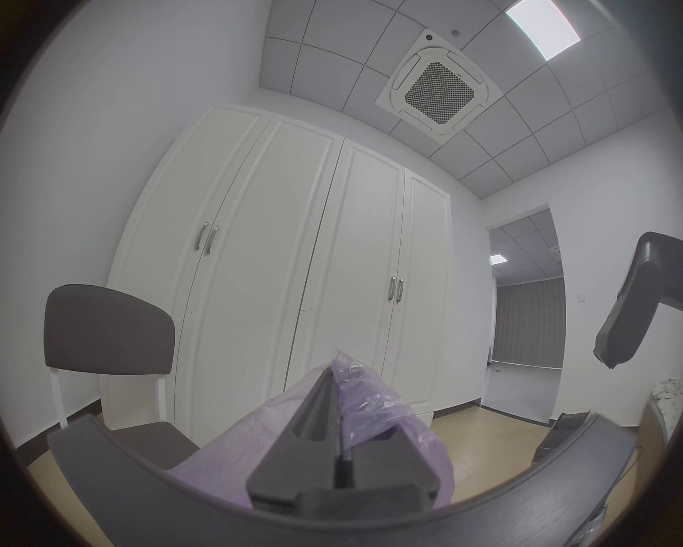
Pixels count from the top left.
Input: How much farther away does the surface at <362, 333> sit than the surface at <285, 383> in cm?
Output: Something like 13.4 cm.
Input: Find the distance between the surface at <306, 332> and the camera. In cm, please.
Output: About 65.2 cm from the camera.
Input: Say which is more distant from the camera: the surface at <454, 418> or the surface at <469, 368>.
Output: The surface at <469, 368> is deeper.
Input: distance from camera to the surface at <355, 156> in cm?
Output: The depth is 85.8 cm.
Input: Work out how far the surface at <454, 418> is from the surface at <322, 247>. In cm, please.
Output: Estimated: 214.9 cm.
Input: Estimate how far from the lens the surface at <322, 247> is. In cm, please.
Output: Somewhere near 72.3 cm.
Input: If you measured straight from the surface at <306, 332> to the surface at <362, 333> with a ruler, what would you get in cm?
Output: Roughly 23.1 cm in a straight line.
